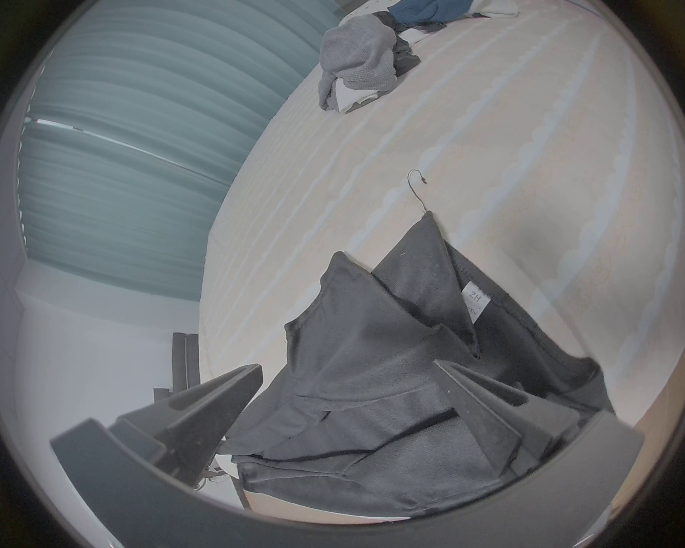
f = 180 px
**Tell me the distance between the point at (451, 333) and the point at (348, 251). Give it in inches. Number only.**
5.2

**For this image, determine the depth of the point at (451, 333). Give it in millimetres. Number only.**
112

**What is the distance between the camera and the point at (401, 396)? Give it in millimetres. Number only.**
126

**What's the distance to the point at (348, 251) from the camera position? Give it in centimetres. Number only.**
20.5

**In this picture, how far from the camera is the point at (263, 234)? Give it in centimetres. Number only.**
39.2

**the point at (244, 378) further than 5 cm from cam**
yes

